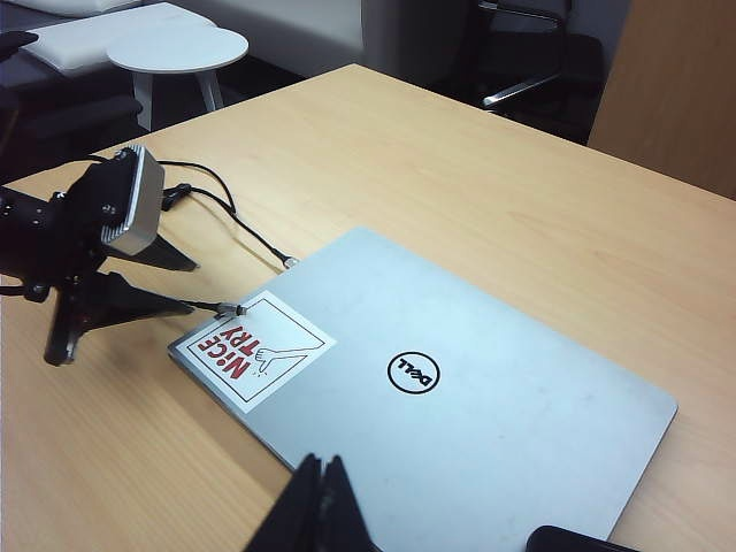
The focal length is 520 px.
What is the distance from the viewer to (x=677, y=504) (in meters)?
0.350

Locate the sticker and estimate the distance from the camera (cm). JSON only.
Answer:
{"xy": [254, 349], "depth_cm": 41.4}

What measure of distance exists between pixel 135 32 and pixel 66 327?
2.192m

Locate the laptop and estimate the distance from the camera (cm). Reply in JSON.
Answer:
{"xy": [460, 378], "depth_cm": 39.8}

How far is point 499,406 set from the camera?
380mm

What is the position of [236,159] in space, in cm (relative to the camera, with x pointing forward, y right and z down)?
(68.5, -18.1, -15.0)

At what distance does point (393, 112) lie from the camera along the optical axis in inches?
31.89

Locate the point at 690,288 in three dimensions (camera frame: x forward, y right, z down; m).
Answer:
(0.515, 0.309, 0.014)

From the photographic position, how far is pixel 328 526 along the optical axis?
0.080 m

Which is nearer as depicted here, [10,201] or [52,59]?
[10,201]

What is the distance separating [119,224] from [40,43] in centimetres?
226.5

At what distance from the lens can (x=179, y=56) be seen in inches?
76.11

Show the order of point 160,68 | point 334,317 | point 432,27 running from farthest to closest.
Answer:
1. point 432,27
2. point 160,68
3. point 334,317

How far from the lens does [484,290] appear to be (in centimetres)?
50.3

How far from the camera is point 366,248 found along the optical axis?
0.514 m

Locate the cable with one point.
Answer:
(219,307)

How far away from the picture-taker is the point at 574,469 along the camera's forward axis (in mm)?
345

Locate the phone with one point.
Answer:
[574, 538]

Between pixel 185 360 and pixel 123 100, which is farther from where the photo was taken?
pixel 123 100

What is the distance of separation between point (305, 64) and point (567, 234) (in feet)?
6.536

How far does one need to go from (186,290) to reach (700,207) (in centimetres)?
58.8
